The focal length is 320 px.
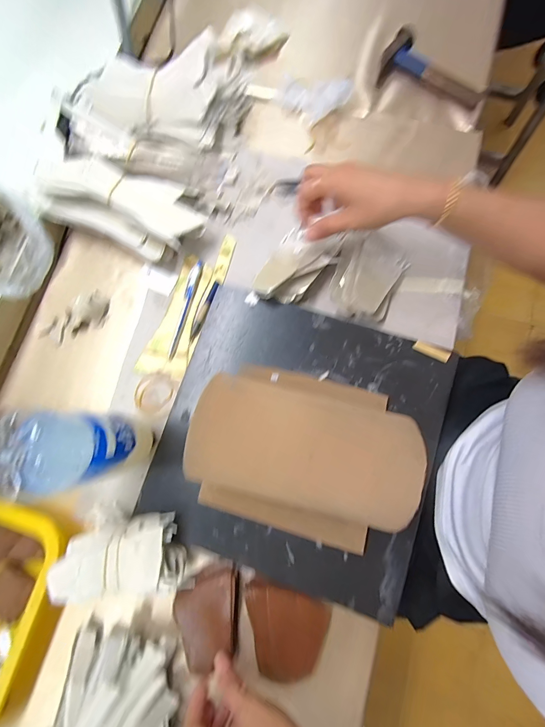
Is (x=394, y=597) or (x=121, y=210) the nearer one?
(x=394, y=597)

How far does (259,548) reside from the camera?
0.353m

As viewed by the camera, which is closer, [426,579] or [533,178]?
[426,579]

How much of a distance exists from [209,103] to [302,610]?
2.035ft

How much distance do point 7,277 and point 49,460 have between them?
31.8 centimetres

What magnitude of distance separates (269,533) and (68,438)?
229 millimetres

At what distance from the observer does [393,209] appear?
12.72 inches

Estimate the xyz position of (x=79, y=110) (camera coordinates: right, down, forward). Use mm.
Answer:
(-254, -332, 427)

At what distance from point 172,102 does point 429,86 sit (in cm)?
37.1

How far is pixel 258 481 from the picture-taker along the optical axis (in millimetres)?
282

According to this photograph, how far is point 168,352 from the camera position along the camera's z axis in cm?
42.3

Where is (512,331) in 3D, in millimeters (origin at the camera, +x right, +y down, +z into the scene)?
(392, -52, 530)

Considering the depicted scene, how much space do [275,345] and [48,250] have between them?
332 mm

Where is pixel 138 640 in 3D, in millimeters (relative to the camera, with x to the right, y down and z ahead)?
(-145, 300, 352)

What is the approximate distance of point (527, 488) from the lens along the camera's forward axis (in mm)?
212

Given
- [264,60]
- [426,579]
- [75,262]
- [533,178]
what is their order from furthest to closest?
1. [533,178]
2. [264,60]
3. [75,262]
4. [426,579]

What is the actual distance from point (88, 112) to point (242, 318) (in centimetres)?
34.4

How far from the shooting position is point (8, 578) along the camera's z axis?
367 mm

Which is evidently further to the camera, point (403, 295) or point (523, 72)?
point (523, 72)

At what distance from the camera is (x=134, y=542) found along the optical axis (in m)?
0.335

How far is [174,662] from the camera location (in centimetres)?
35.3

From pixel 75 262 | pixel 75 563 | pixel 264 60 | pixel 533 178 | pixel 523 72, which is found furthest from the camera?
pixel 533 178

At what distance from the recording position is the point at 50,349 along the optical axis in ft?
1.394
